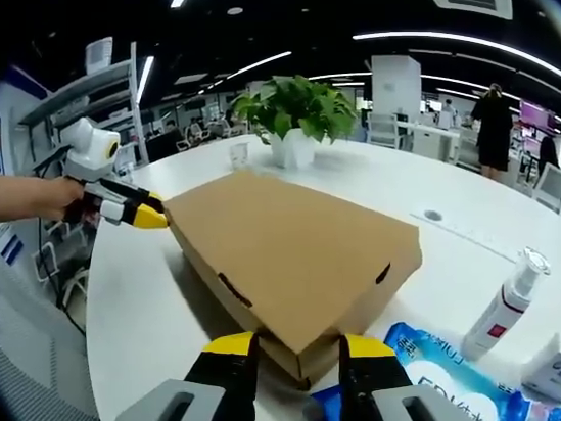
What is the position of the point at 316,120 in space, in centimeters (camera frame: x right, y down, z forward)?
(9.5, -25.6, 56.4)

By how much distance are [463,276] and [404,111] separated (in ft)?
17.91

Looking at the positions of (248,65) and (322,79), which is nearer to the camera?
(248,65)

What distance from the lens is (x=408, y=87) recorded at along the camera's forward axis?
3.93 m

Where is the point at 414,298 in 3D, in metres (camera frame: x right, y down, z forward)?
(0.153, 0.099, 0.198)

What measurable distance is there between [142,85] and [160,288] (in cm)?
565.8

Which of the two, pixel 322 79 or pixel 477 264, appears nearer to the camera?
pixel 477 264

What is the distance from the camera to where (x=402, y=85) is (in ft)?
13.13

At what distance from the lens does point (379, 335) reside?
16.8cm

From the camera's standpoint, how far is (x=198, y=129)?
517.0 centimetres

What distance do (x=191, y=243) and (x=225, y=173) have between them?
1.910 feet

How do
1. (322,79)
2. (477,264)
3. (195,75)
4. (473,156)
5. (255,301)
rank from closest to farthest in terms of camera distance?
(255,301)
(477,264)
(473,156)
(195,75)
(322,79)

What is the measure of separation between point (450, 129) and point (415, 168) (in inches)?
187.74

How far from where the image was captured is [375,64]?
4.18 meters

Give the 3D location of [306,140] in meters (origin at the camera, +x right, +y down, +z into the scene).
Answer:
(0.076, -0.218, 0.643)

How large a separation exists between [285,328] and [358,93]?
646.4 centimetres

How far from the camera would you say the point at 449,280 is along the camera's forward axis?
0.685 feet

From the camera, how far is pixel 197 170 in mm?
835

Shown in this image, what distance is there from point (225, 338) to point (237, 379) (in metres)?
0.03

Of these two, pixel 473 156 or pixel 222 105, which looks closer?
pixel 473 156

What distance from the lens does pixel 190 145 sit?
16.265ft

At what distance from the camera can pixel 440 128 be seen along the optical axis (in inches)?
143.44

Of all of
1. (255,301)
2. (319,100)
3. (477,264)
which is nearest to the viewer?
(255,301)
